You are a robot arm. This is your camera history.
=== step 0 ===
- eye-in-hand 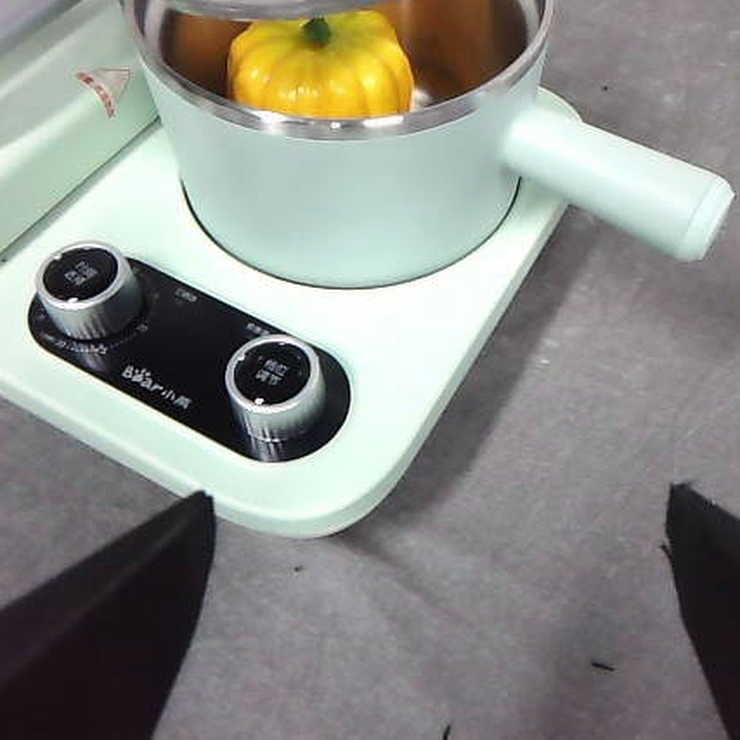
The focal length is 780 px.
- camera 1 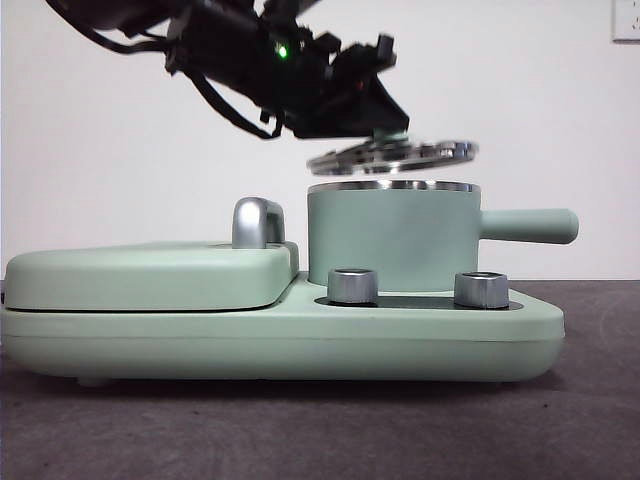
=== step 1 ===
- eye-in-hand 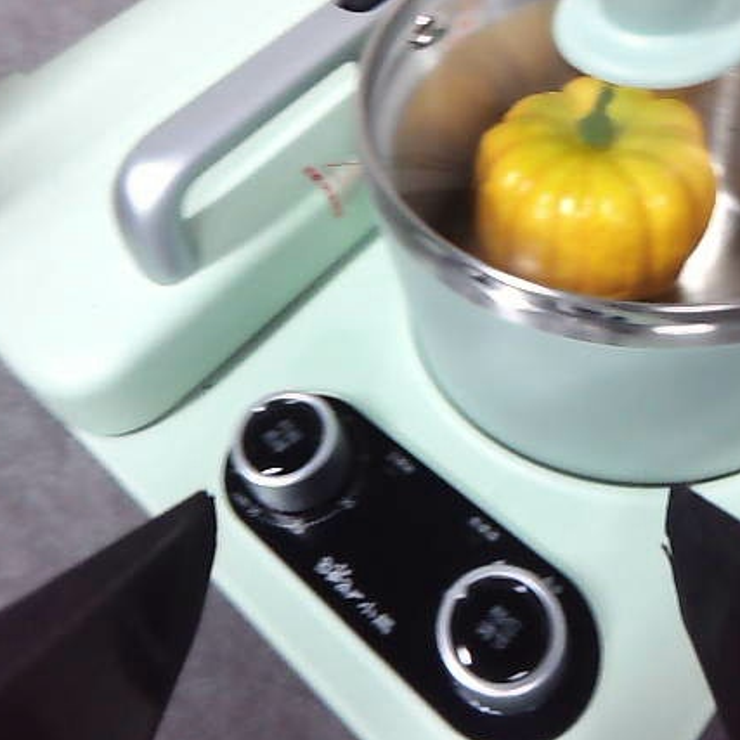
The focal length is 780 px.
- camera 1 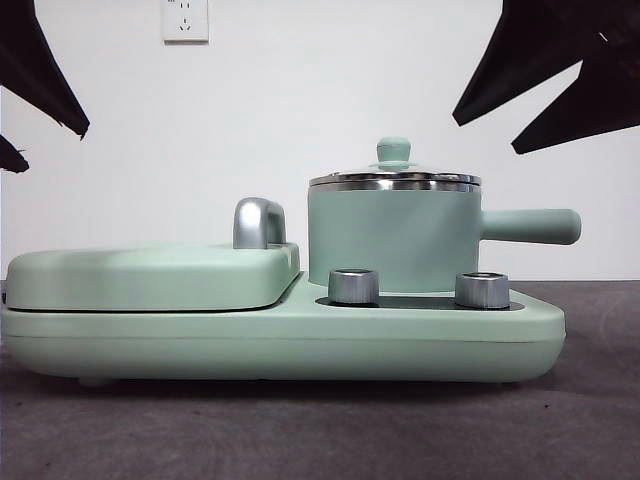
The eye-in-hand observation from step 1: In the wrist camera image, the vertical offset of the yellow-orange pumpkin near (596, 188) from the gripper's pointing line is 1.0 inches up.
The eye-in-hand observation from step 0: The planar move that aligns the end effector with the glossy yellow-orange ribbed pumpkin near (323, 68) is 1.9 inches left and 2.2 inches up.
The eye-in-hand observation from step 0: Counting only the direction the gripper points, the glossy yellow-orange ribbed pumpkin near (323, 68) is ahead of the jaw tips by 9.2 inches.
